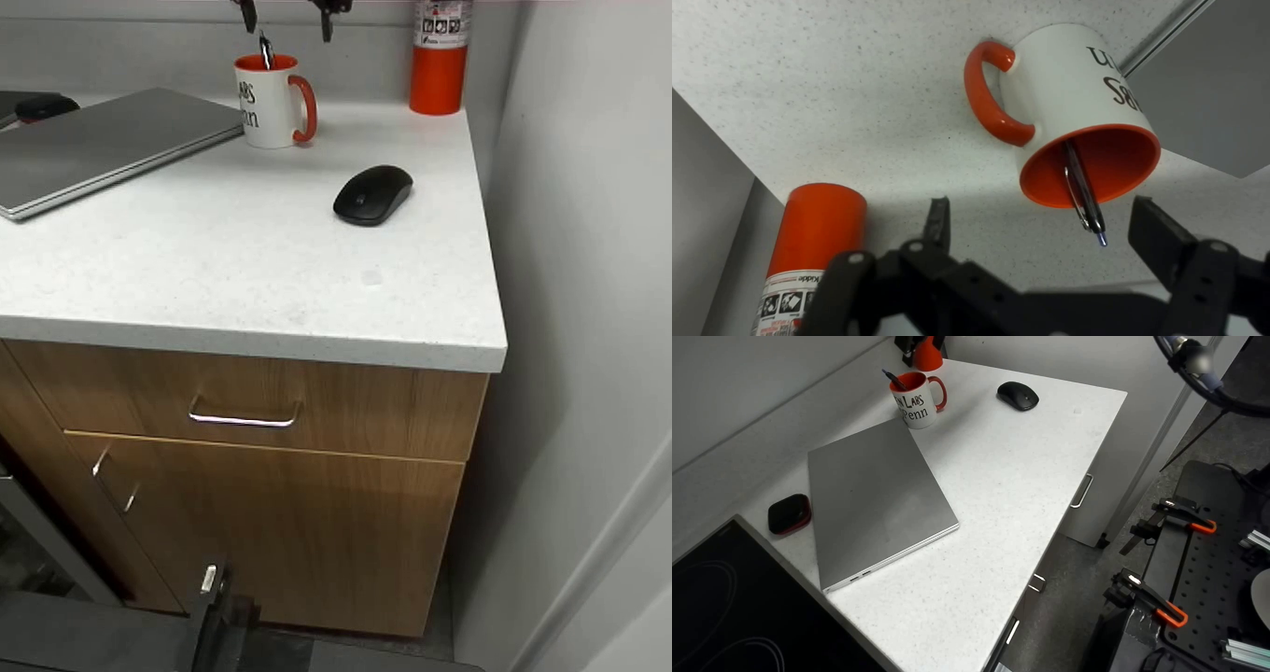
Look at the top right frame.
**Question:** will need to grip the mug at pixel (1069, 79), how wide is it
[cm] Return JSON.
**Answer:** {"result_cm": 8.1}

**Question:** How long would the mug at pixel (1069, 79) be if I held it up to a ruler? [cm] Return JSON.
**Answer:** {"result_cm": 12.3}

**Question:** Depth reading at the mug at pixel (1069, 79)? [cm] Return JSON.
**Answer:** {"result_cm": 19.6}

